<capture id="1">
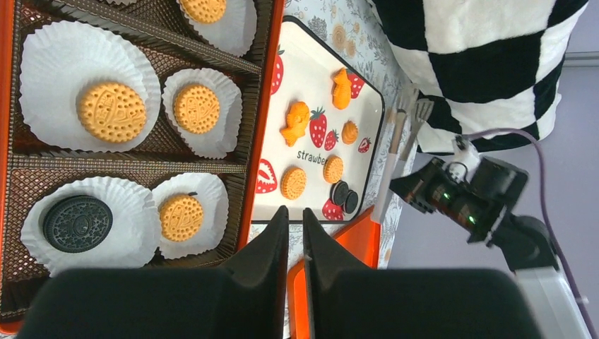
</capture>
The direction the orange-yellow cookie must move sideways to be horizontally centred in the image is right.
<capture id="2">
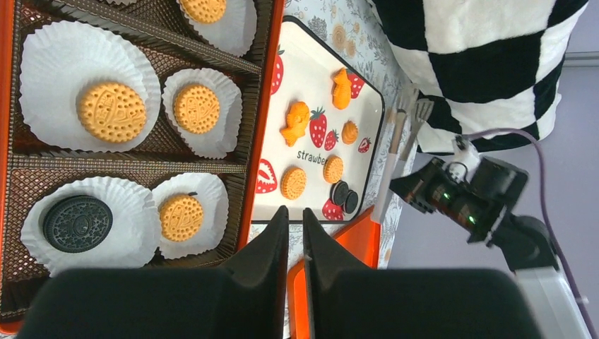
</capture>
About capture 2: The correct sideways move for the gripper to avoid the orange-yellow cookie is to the right.
